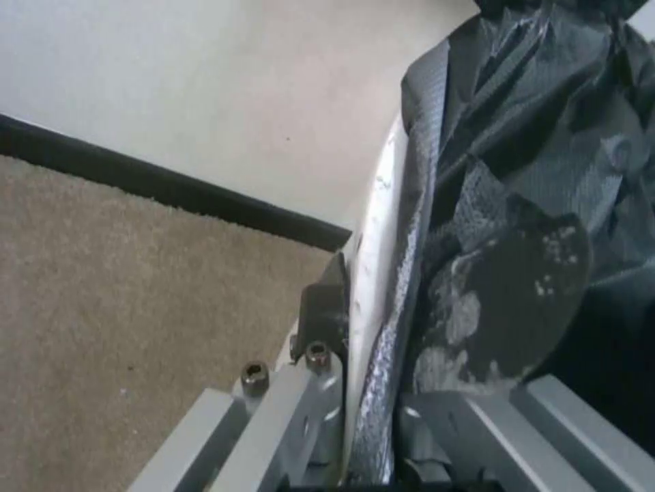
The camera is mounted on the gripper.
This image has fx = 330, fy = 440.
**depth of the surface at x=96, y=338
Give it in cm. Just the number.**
41.9

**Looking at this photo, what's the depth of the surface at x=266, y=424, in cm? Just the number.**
7.5

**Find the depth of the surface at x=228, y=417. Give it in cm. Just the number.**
8.2

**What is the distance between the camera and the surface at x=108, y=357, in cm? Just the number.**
41.9

